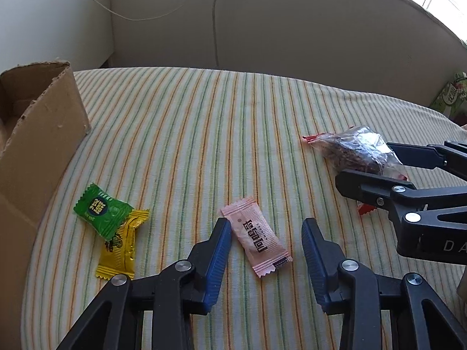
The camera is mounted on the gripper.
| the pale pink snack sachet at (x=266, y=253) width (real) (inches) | 0.7 |
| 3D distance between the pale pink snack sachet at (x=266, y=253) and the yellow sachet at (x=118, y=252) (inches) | 3.2 |
